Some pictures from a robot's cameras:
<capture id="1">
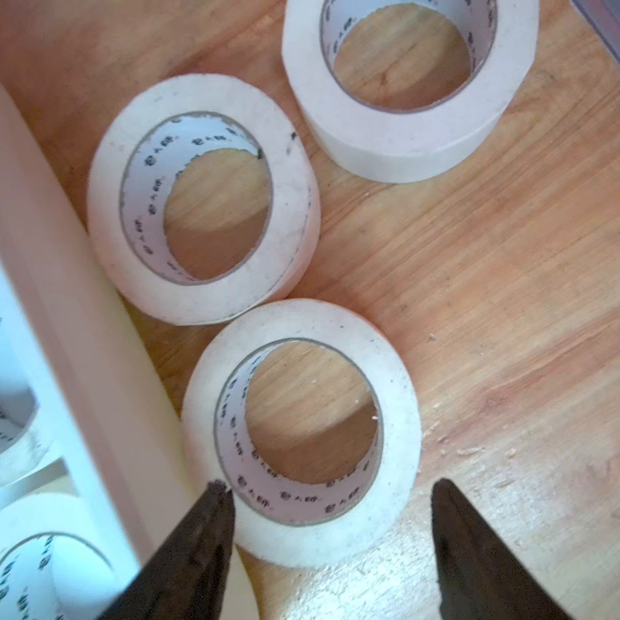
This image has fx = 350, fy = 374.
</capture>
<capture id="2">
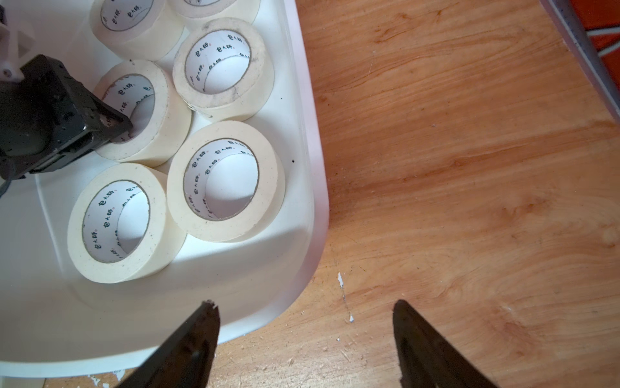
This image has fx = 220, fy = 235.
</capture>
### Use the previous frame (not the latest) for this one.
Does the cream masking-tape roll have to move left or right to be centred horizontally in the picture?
Right.

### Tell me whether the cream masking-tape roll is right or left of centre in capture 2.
Left.

